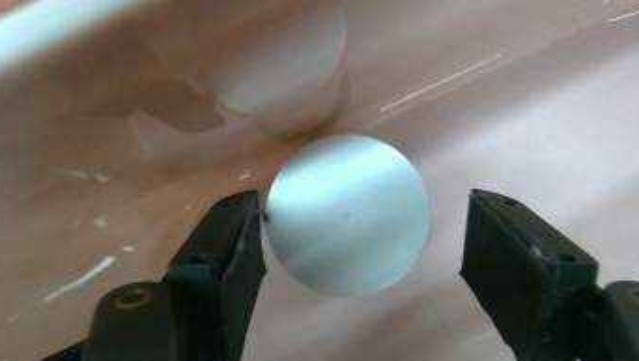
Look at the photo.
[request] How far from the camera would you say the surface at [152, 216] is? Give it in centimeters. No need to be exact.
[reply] 16 cm.
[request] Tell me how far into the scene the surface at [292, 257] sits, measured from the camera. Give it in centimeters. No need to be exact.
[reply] Depth: 10 cm.
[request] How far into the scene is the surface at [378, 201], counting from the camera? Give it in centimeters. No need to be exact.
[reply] Somewhere near 10 cm.
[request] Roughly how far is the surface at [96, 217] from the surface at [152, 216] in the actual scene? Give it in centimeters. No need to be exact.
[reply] Estimated: 2 cm.
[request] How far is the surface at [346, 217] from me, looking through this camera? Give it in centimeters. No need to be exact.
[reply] 10 cm.
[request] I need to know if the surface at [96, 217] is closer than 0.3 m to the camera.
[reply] Yes.
